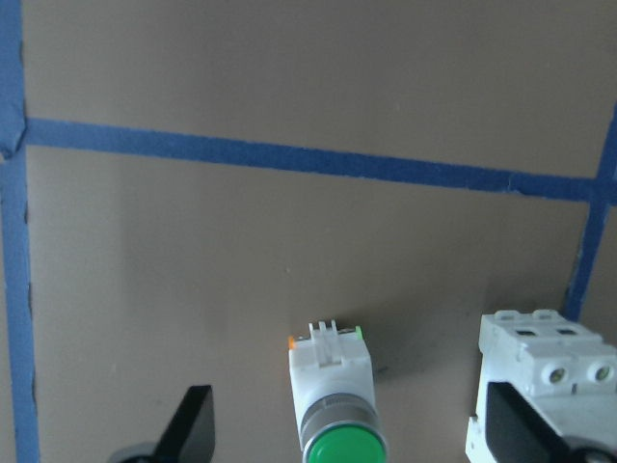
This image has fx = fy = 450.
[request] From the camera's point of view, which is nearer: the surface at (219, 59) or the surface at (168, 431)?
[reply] the surface at (168, 431)
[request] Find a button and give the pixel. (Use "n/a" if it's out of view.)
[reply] (333, 400)
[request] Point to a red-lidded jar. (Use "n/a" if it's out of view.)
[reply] n/a
